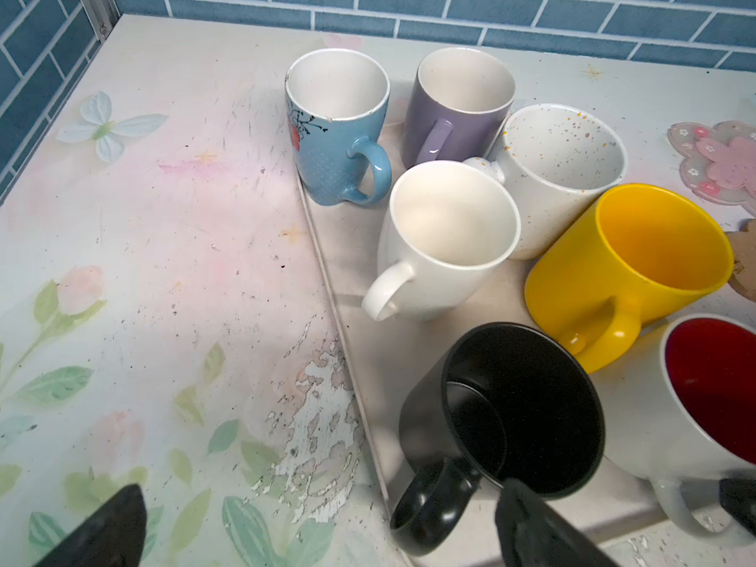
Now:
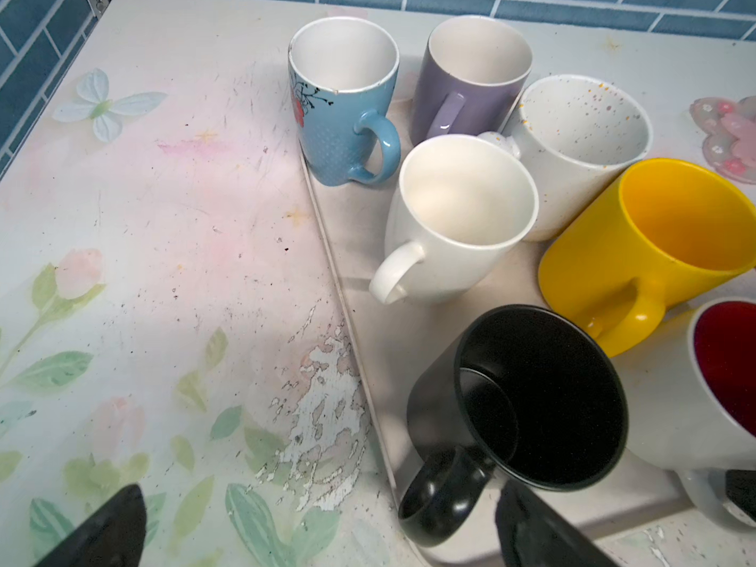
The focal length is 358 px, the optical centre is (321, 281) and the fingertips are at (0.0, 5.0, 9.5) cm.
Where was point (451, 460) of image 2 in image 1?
[440, 472]
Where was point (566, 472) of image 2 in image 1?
[550, 481]
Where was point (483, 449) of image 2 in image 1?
[469, 461]
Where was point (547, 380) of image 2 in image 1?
[531, 394]
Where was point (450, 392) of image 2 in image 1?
[438, 406]
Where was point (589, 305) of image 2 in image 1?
[571, 321]
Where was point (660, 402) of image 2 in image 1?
[637, 413]
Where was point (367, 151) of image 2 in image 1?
[360, 174]
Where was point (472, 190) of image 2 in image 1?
[458, 213]
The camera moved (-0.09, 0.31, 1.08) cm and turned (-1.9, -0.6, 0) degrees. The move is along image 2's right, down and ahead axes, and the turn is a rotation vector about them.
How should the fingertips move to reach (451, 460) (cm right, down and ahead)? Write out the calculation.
Same point in image 1: (440, 472)
Lens distortion: small, but non-square pixels can throw off triangulation
Depth by eye ≈ 17.6 cm
Right of the camera ≈ 6.4 cm
Down from the camera ≈ 8.2 cm
From the fingertips = (right, down, depth) - fingertips = (6.4, 8.2, 17.6) - (0.0, 5.0, 9.5) = (6.4, 3.2, 8.1) cm
Between the fingers? no
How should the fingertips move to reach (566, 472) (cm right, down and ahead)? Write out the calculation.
Same point in image 1: (550, 481)
Lens distortion: small
Corrected for the turn = (550, 481) rotated by (1.9, 0.6, 0) degrees = (551, 467)
Shift in x = 551 - 566 = -15 px
Pixels from centre = 551 - 321 = 230 px
Depth = (focal length × move right - pixels from centre × move ahead) / shift = (358 × (-0.09) - 230 × 1.08) / (-15) = (-32.22 - 248.4) / (-15) = -280.62 / (-15) = 18.7 cm
Right of the camera ≈ 12.9 cm
Down from the camera ≈ 9.3 cm
From the fingertips = (right, down, depth) - fingertips = (12.9, 9.3, 18.7) - (0.0, 5.0, 9.5) = (12.9, 4.3, 9.2) cm
Between the fingers? no
